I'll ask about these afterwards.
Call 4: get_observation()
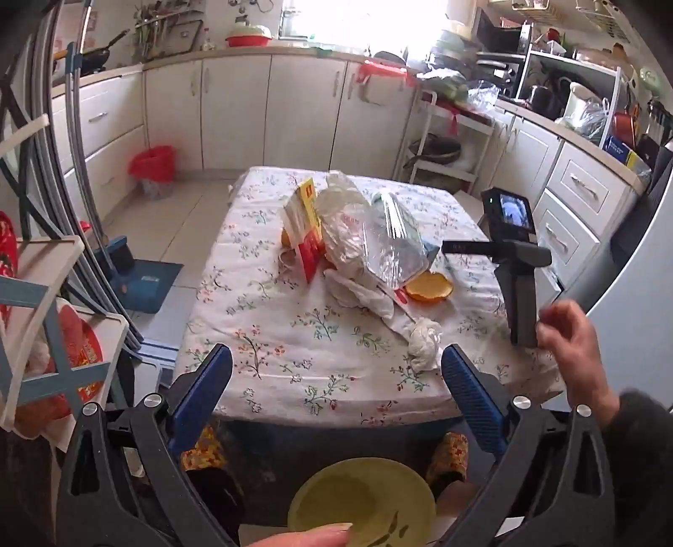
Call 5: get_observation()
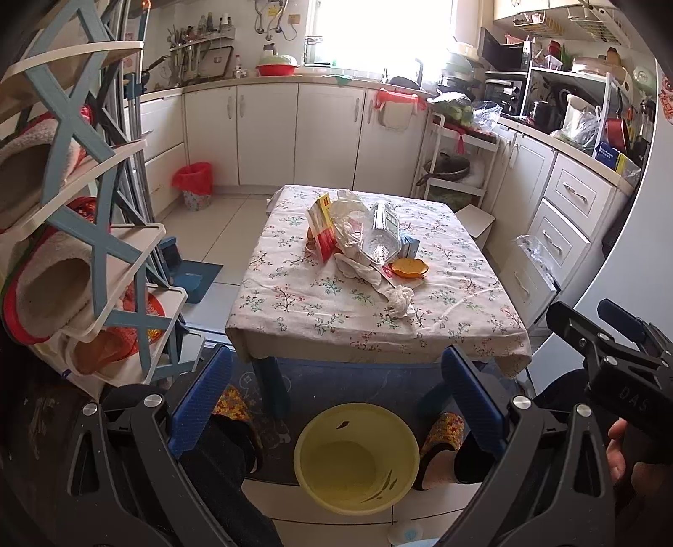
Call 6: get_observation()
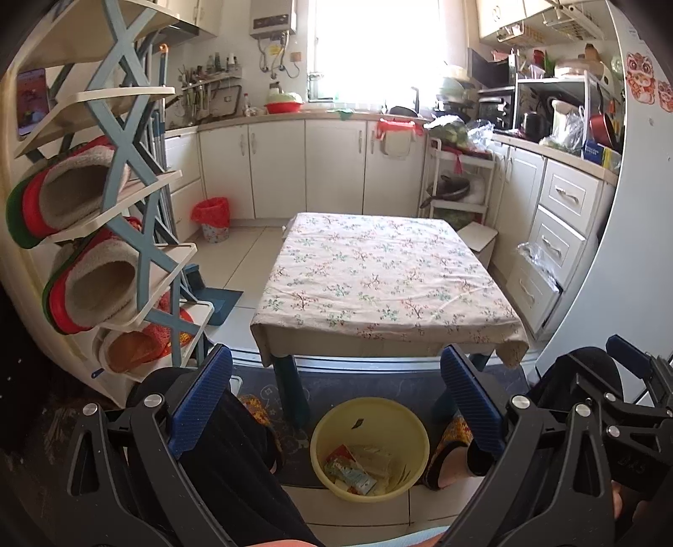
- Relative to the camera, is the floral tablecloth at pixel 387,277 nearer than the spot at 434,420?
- Yep.
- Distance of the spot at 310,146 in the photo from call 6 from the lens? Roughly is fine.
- ~143 centimetres.
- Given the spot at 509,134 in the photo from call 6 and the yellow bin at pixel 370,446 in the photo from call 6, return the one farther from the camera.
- The spot at 509,134 in the photo from call 6.
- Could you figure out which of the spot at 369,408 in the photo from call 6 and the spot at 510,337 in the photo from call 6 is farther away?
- The spot at 369,408 in the photo from call 6.
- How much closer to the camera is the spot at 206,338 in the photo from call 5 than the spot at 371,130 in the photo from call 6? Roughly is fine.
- 57 centimetres.
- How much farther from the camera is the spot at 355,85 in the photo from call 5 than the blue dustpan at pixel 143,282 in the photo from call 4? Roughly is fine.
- 44 centimetres.
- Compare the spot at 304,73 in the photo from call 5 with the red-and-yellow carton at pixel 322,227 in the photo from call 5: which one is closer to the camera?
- The red-and-yellow carton at pixel 322,227 in the photo from call 5.
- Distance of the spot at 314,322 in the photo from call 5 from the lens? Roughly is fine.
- ~36 centimetres.
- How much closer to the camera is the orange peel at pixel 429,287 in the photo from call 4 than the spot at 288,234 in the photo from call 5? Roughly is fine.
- 21 centimetres.
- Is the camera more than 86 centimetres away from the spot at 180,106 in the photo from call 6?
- Yep.
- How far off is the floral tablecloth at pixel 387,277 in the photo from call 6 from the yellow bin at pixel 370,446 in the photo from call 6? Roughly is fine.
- ~42 centimetres.
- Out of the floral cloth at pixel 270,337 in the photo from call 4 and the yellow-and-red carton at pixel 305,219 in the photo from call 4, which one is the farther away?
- The yellow-and-red carton.
